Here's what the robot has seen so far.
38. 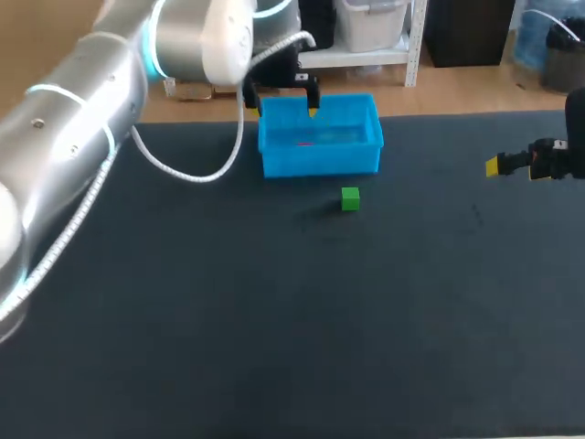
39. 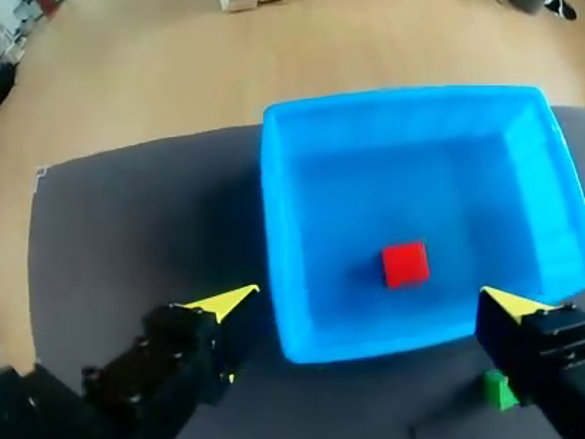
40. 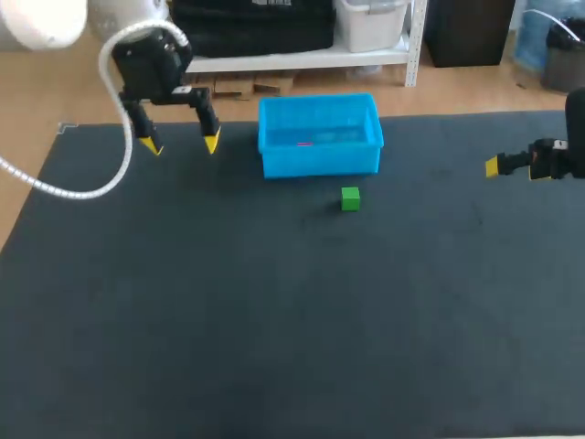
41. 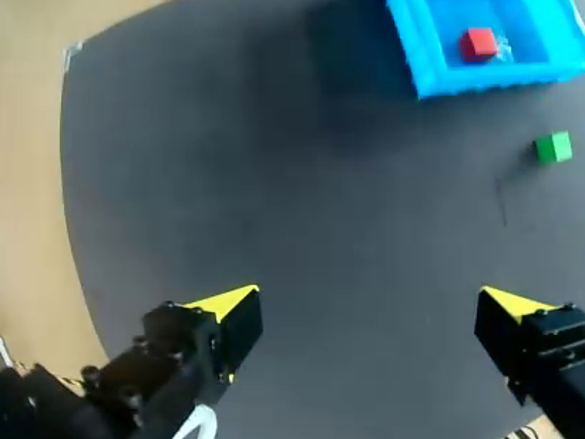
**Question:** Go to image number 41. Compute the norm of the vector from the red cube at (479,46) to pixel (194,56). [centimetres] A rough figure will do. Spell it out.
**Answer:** twenty-nine centimetres

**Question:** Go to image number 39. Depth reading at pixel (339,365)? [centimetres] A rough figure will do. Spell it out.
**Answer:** twenty-two centimetres

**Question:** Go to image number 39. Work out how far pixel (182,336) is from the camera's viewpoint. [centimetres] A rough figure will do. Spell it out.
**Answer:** eight centimetres

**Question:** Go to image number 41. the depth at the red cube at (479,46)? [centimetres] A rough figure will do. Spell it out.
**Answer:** twenty-one centimetres

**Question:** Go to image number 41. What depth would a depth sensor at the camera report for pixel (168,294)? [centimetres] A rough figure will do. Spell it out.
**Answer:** twenty-nine centimetres

